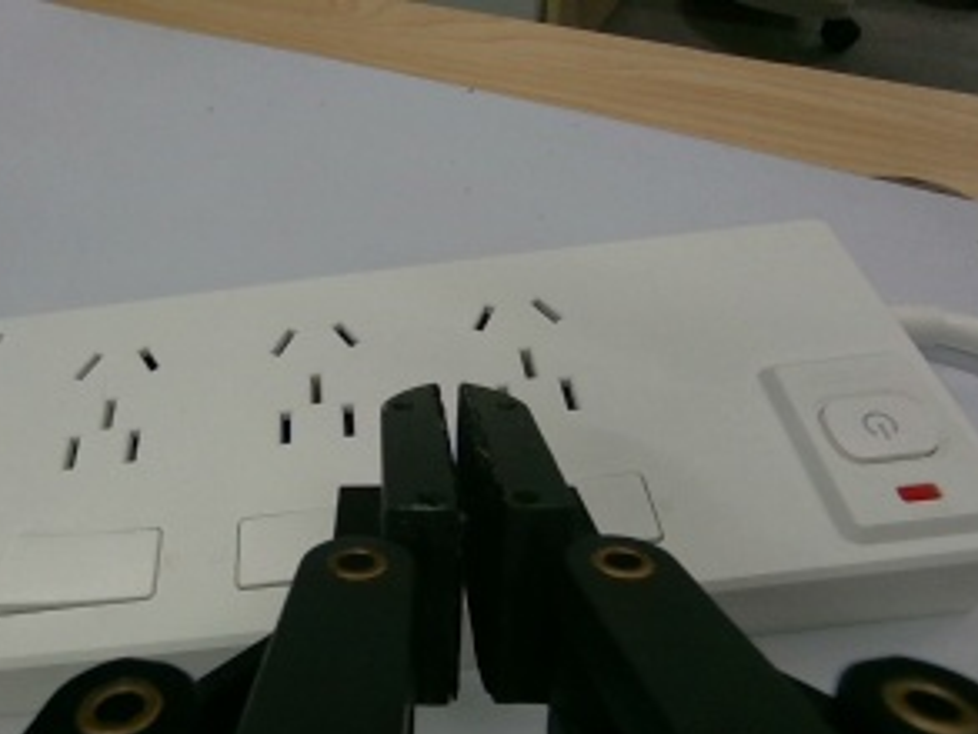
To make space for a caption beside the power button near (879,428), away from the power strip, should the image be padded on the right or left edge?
Right
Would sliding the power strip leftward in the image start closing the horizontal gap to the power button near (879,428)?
No
